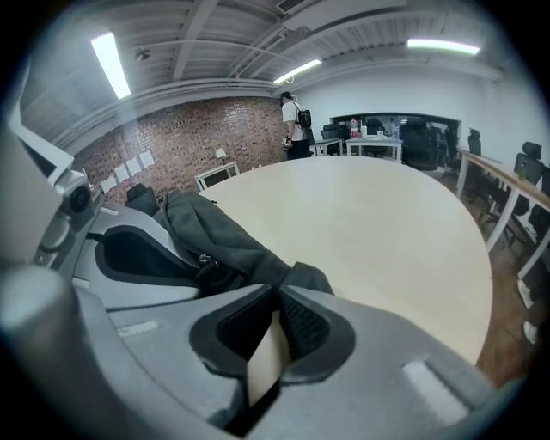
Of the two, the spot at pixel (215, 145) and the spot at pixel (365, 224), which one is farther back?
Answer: The spot at pixel (215, 145) lies farther out.
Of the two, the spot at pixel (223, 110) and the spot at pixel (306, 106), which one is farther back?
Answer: The spot at pixel (306, 106) lies farther out.
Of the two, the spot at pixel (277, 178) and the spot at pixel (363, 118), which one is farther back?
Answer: The spot at pixel (363, 118) lies farther out.
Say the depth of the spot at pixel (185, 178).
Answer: The camera is 232 cm from the spot at pixel (185, 178).
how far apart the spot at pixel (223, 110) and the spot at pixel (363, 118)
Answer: I get 367 cm.
